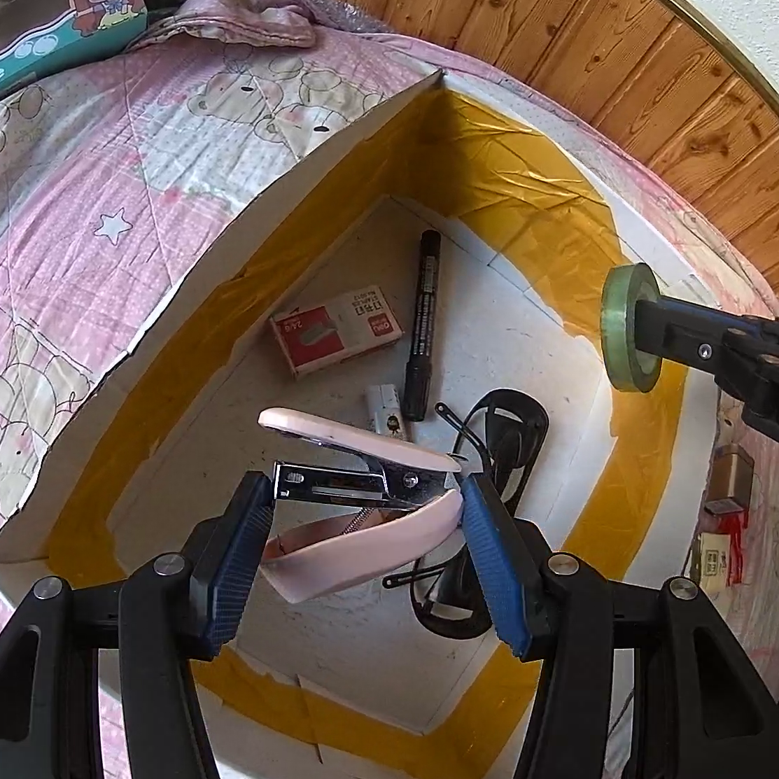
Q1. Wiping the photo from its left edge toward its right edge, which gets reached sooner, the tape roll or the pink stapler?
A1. the pink stapler

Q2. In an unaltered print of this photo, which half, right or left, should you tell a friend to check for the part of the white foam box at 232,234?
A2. left

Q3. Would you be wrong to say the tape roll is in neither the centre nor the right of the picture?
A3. yes

